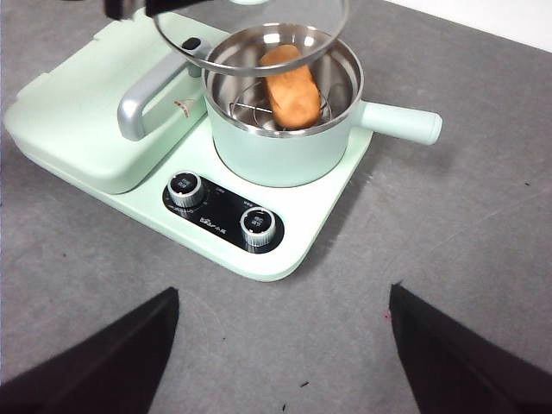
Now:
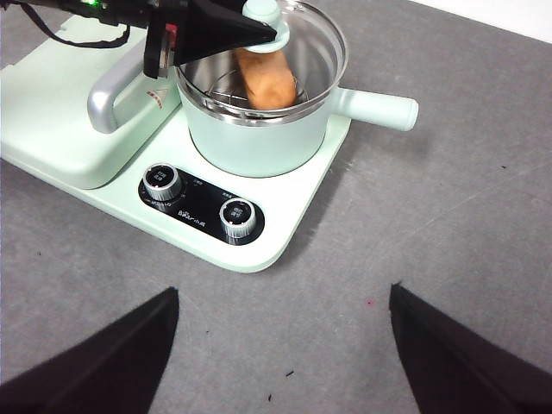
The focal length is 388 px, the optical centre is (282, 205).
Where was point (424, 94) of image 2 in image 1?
[447, 109]
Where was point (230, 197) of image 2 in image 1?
[251, 205]
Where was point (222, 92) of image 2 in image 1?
[247, 104]
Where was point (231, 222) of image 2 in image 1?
[251, 231]
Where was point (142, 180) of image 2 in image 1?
[167, 187]
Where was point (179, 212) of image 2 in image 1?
[201, 219]
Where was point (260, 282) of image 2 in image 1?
[277, 291]
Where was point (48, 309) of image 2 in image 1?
[71, 309]
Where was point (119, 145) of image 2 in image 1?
[146, 152]
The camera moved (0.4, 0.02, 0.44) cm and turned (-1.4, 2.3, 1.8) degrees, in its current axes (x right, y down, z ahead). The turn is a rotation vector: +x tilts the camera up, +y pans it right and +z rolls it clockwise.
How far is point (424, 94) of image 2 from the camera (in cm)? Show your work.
In image 1: (447, 109)
Lens distortion: small
Without the rotation = (447, 109) rotated by (1.4, -2.3, -1.8) degrees = (427, 96)
Shift in x = 427 − 424 = 3 px, too small to triangulate
Depth by eye ≈ 55.5 cm
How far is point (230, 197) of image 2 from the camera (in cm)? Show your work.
In image 1: (251, 205)
Lens distortion: small
Without the rotation = (251, 205) rotated by (1.4, -2.3, -1.8) degrees = (235, 197)
Shift in x = 235 − 230 = 5 px, too small to triangulate
Depth by eye ≈ 38.6 cm
